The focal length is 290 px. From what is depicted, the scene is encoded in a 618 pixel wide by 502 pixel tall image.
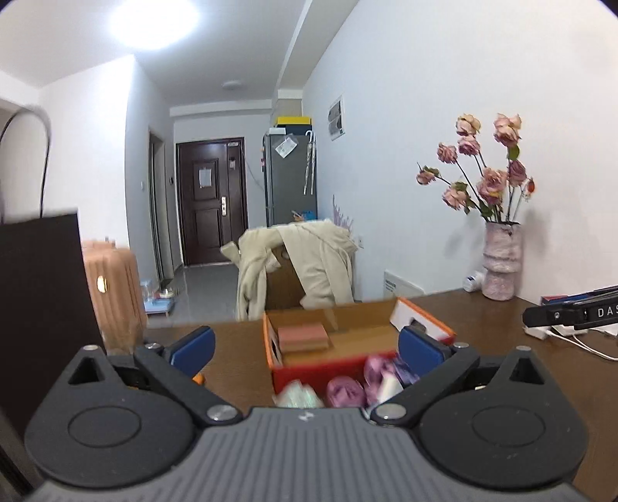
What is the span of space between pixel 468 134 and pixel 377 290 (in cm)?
133.9

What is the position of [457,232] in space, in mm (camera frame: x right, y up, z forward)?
(608, 101, 1060)

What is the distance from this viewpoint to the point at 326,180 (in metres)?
2.764

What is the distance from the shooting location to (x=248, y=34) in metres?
2.106

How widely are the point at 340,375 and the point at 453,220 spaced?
0.925 metres

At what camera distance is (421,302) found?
80.2 cm

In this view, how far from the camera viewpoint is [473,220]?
95.6cm

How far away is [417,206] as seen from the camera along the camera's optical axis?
1.332 metres

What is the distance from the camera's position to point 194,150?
427.0cm

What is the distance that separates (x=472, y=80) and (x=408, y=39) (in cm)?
54.7

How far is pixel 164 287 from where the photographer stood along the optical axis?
3.394 m

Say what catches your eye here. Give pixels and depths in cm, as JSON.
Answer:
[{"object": "beige coat", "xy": [305, 263], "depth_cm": 126.3}, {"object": "pink sponge block", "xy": [303, 337], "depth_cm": 57.3}]

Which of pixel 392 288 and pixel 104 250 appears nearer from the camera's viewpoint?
pixel 104 250

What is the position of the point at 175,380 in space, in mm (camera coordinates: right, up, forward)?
(-38, -35, 71)

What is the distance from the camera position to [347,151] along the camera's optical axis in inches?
84.82

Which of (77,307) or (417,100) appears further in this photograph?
(417,100)

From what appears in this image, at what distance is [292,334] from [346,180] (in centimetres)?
188.7

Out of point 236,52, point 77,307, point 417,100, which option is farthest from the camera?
point 236,52
